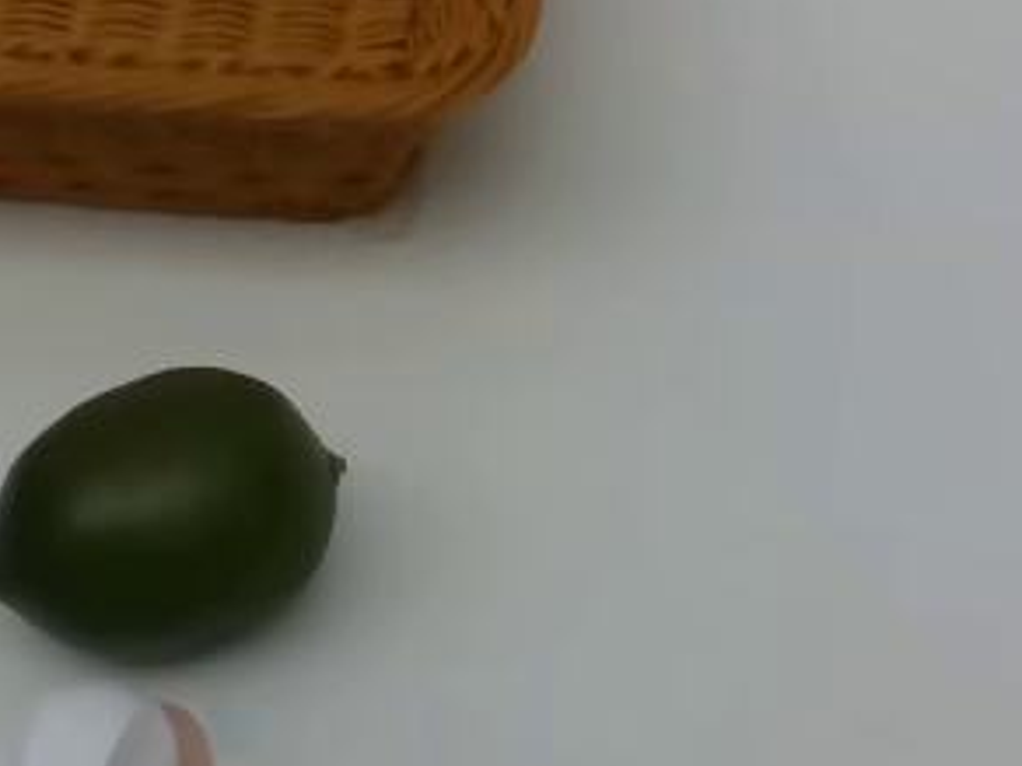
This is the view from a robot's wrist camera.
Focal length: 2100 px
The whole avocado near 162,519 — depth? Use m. ~0.420 m
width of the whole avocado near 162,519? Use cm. ~6.4 cm
